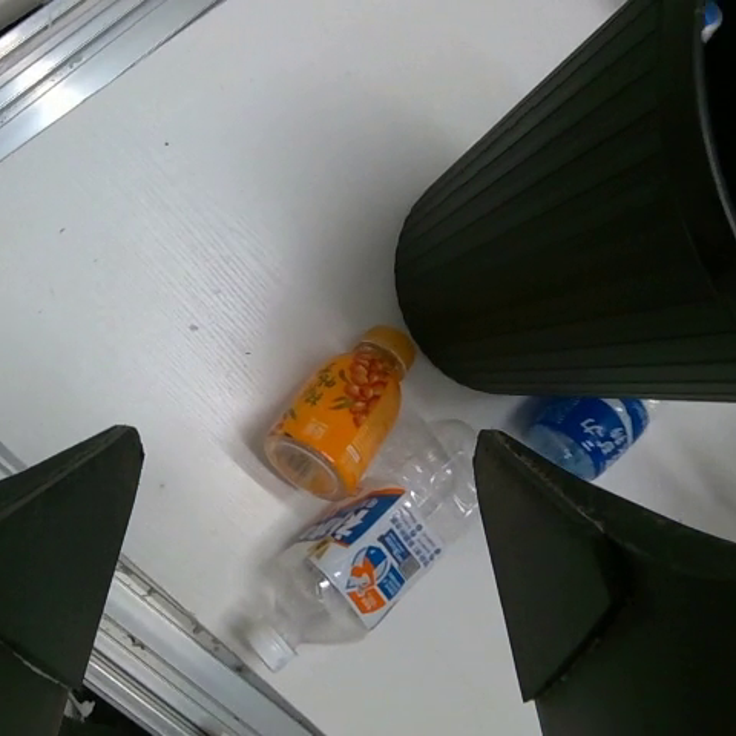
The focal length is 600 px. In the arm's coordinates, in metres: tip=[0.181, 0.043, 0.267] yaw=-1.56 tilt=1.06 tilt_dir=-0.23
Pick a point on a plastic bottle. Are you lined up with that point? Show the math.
Plastic bottle: at (580, 433)
Going straight down, the gripper lands at: (163, 444)
Error right in the picture ~ 0.287 m
Error up in the picture ~ 0.008 m
Picture right, in the arm's axes = (cos(yaw), sin(yaw)) = (cos(-1.56), sin(-1.56)) = (0.011, -1.000)
Picture up, in the arm's axes = (-sin(yaw), cos(yaw)) = (1.000, 0.011)
Move = error right * picture right + error up * picture up = 0.287 * (0.011, -1.000) + 0.008 * (1.000, 0.011) = (0.011, -0.287) m
New position = tip + move = (0.181, 0.043) + (0.011, -0.287) = (0.192, -0.244) m
Length of the move = sqrt(0.011**2 + (-0.287)**2) = 0.287 m
Lined up (within 0.02 m)? 0.287 >= 0.02, so no
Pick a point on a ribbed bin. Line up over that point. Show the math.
Ribbed bin: at (577, 259)
Going straight down, the gripper lands at: (163, 444)
Error right in the picture ~ 0.152 m
Error up in the picture ~ 0.082 m
Picture right, in the arm's axes = (cos(yaw), sin(yaw)) = (cos(-1.56), sin(-1.56)) = (0.011, -1.000)
Picture up, in the arm's axes = (-sin(yaw), cos(yaw)) = (1.000, 0.011)
Move = error right * picture right + error up * picture up = 0.152 * (0.011, -1.000) + 0.082 * (1.000, 0.011) = (0.084, -0.151) m
New position = tip + move = (0.181, 0.043) + (0.084, -0.151) = (0.265, -0.108) m
Length of the move = sqrt(0.084**2 + (-0.151)**2) = 0.173 m
Lined up before moving (within 0.02 m)? 0.173 >= 0.02, so no
